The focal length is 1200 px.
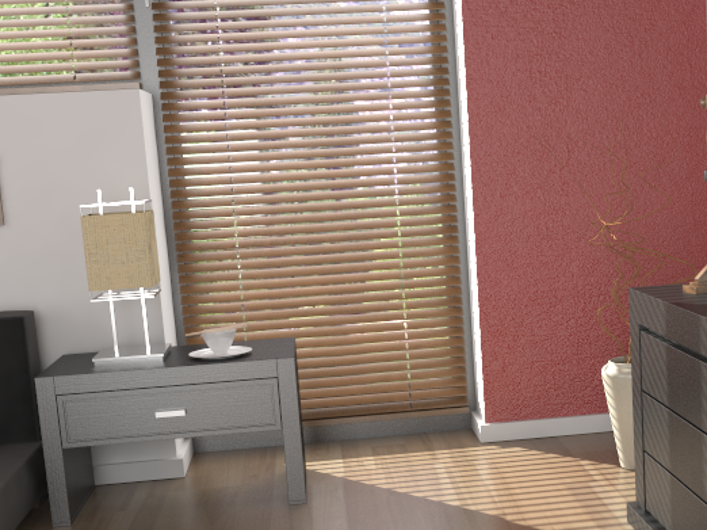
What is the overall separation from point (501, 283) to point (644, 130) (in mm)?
683

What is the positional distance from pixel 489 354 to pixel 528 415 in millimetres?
249

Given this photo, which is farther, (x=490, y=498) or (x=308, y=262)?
(x=308, y=262)

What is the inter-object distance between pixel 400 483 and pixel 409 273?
0.83m

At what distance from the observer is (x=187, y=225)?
405 centimetres

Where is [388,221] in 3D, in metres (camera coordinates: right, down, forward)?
(0.12, -0.14, 4.08)

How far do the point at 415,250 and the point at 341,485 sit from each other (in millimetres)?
921

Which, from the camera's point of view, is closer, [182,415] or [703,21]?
[182,415]

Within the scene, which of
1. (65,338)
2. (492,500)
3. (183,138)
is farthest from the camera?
(183,138)

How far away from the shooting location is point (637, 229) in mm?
3931

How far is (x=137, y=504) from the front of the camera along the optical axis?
3545mm

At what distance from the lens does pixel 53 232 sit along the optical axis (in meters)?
3.76

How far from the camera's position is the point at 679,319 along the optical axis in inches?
99.3

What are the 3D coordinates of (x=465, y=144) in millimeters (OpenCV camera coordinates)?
(370, -396, 3979)

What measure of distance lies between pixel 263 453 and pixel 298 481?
2.20 feet

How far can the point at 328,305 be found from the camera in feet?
13.6

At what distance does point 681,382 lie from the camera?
2.53 metres

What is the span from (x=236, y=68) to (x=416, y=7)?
62cm

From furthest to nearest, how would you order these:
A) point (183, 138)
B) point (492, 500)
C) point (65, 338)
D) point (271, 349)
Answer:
point (183, 138) → point (65, 338) → point (271, 349) → point (492, 500)

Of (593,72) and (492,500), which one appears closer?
(492,500)

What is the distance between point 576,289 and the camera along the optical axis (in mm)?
3939

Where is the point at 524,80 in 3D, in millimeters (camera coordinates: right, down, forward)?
(551, -590, 3876)

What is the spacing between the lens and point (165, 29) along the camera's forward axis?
3.99 metres
